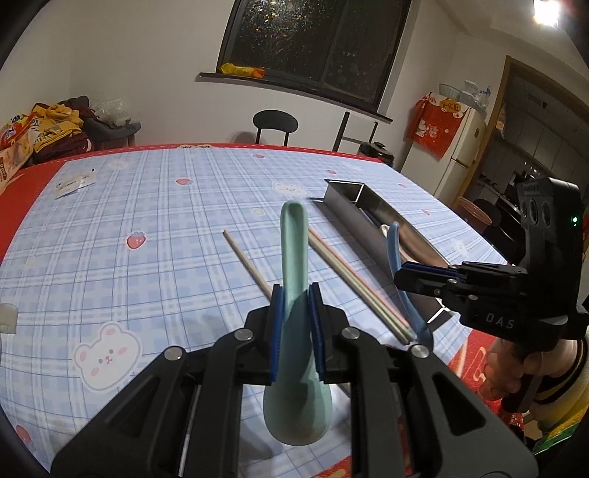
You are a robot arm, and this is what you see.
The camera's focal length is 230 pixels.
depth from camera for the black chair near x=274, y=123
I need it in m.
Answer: About 1.113 m
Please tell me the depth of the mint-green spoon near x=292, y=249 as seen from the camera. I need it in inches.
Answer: About 5.3 in
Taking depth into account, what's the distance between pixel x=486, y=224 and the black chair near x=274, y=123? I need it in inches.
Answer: About 50.7 in
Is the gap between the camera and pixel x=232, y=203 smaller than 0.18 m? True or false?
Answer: False
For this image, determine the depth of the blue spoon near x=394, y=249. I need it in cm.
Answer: About 17.4 cm
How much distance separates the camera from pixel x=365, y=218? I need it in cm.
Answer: About 30.8 cm
